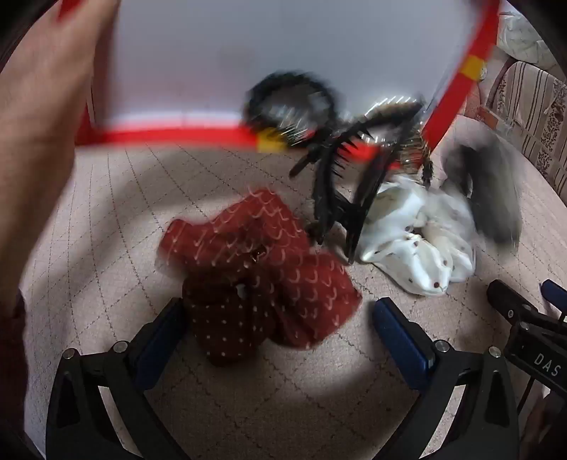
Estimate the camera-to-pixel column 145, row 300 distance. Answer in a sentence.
It's about 4.4 inches away.

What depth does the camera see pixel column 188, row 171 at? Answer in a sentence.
I'd estimate 7.8 inches.

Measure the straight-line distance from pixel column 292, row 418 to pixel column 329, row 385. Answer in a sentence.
They're about 0.9 inches apart.

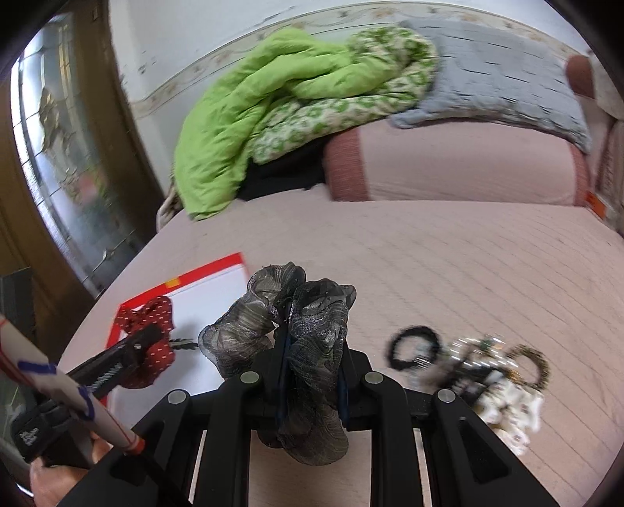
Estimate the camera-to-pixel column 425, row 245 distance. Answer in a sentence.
It's about 13.8 inches away.

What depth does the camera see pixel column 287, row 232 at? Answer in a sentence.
I'd estimate 18.4 inches.

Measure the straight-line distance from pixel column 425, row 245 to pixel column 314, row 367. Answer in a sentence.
They're about 13.0 inches apart.

